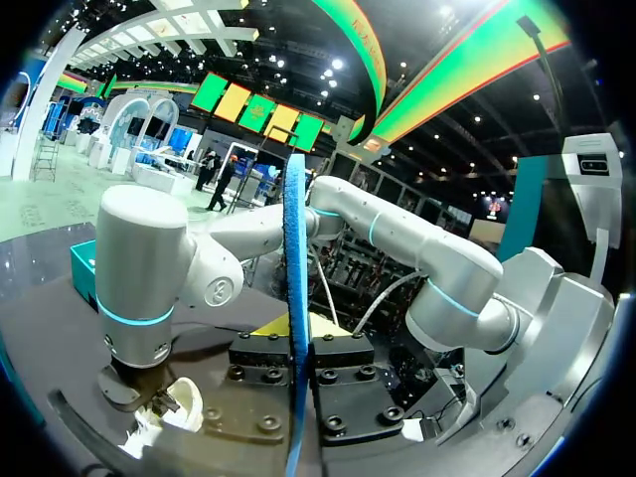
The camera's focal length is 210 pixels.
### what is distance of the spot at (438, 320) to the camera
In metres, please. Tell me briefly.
Close to 0.26m.

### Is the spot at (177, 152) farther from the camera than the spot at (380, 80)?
Yes

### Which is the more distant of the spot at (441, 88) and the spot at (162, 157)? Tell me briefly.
The spot at (162, 157) lies farther out.

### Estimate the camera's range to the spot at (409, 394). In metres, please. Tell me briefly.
Around 1.35m.

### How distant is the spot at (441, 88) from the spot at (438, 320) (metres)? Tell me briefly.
The distance is about 4.33m.

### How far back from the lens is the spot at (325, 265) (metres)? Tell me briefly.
I'd say 2.39m.

